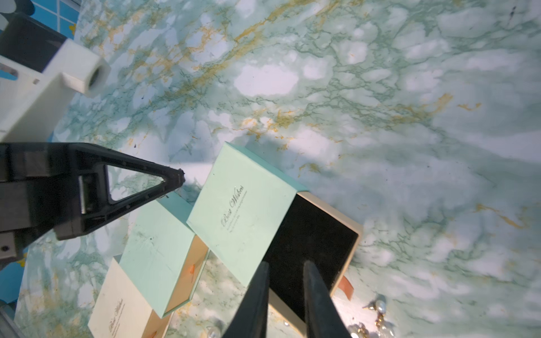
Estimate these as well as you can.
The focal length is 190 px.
[request] Along the gripper's forward direction, how far do the fingertips have left to the mint-green cardboard jewelry box seen at (x=164, y=256)?
A: 3.0 in B: 1.4 in C: 6.6 in D: 14.4 in
[reply] A: 3.0 in
[request] How far left or right should I steer the arm to line up with the mint-green cardboard jewelry box seen at (x=164, y=256)?
A: right: 5.0 in B: left: 5.0 in
[reply] B: left: 5.0 in
